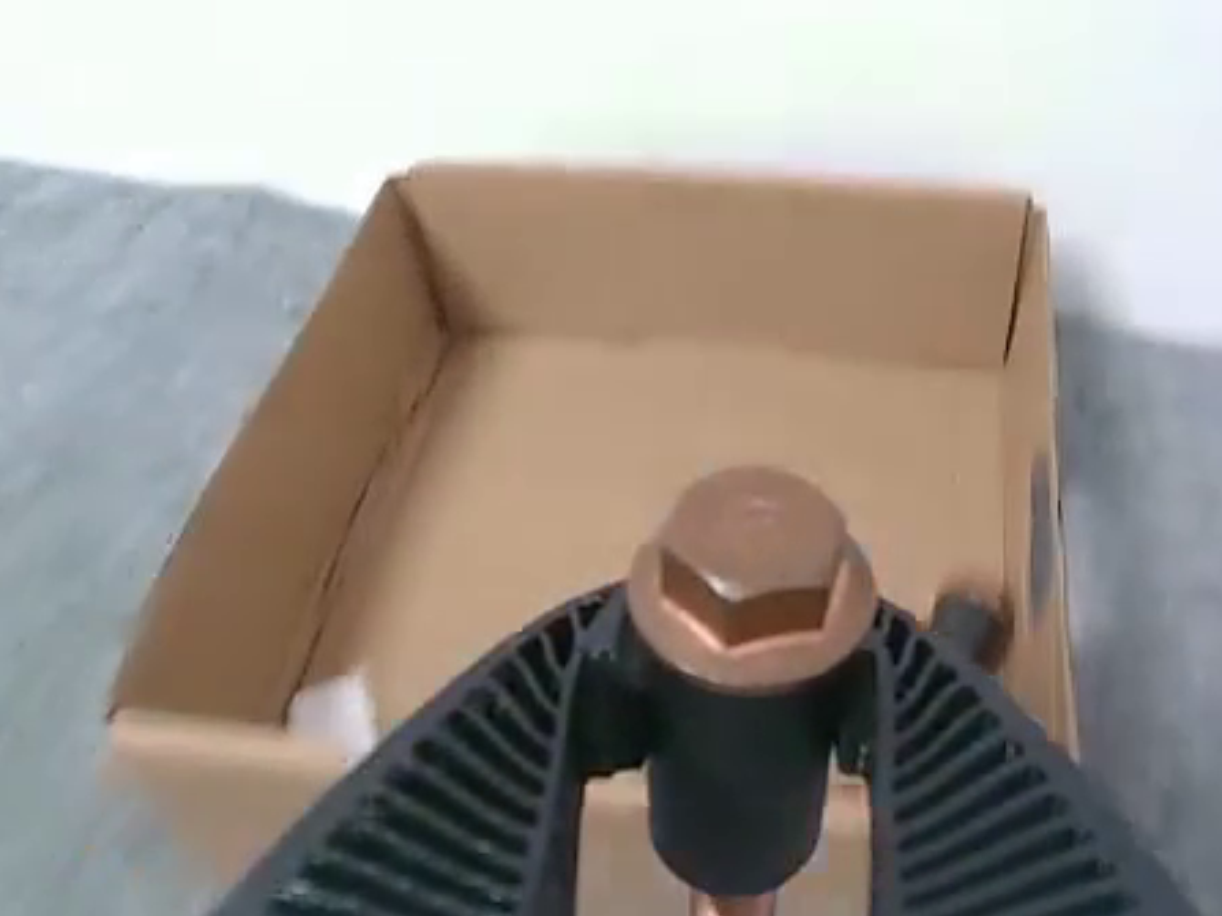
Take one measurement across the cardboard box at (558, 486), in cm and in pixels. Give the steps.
Real span ≈ 21.4 cm
Opposite edges: (177, 547), (1054, 407)
Span in pixels = √((1054 − 177)² + (547 − 407)²) = 888 px
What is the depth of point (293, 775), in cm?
23.8
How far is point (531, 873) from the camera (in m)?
0.090
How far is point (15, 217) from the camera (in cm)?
46.4
